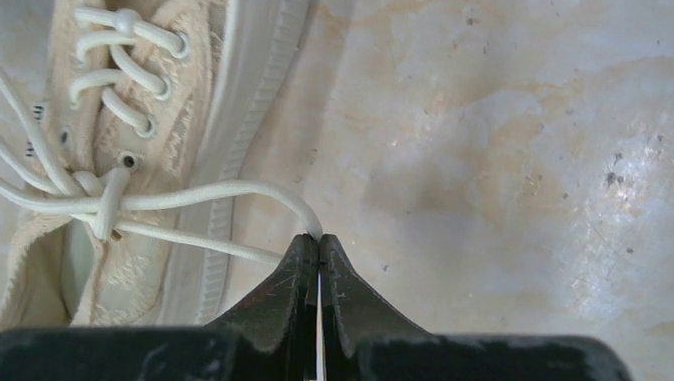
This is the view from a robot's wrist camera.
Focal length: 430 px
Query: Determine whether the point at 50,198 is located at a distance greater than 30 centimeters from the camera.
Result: nope
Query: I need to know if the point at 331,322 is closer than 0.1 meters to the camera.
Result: yep
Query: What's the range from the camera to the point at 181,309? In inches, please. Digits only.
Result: 8
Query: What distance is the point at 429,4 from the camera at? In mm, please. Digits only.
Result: 160
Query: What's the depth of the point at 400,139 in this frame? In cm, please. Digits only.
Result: 18
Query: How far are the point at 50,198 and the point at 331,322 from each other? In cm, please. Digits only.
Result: 13
